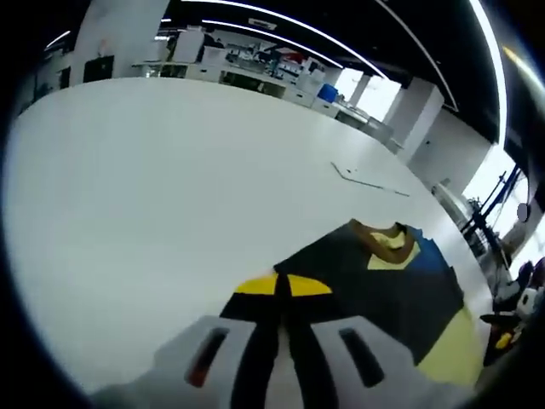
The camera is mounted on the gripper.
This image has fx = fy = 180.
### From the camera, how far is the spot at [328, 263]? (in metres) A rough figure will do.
0.15 m.

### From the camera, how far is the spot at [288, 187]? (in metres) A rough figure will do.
0.23 m.

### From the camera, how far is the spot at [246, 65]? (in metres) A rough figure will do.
2.94 m.

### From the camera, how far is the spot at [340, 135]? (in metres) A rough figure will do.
0.61 m.

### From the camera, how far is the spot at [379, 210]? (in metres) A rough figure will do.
0.28 m.

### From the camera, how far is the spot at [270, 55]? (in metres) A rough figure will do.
4.32 m.

